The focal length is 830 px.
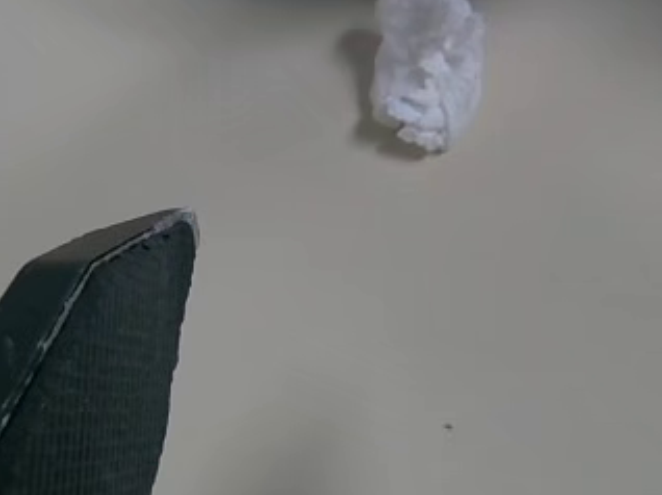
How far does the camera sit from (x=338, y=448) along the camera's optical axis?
0.605 ft

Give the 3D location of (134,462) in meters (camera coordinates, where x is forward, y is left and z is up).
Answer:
(0.083, 0.019, -0.020)

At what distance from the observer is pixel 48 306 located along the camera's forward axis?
0.072 m

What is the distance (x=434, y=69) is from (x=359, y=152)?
33 millimetres

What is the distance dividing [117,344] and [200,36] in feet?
0.684

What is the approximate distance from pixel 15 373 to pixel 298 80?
8.00 inches

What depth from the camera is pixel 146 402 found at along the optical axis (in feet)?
0.284

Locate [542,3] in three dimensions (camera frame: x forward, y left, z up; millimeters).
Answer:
(279, -74, 87)

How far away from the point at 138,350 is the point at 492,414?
121 millimetres

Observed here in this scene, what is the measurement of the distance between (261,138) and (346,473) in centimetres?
10.5

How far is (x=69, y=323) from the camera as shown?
7.1 centimetres

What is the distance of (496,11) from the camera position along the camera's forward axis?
0.276m

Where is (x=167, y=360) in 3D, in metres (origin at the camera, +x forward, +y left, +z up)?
(0.092, 0.018, -0.012)

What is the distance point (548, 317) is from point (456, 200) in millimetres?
43

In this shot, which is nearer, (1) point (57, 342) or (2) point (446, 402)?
(1) point (57, 342)

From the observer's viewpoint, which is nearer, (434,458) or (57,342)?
(57,342)

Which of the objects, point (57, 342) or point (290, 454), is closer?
point (57, 342)

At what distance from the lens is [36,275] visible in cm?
7.7

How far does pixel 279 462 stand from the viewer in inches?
7.20

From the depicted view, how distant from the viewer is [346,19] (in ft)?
0.903

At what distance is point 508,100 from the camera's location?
0.822ft
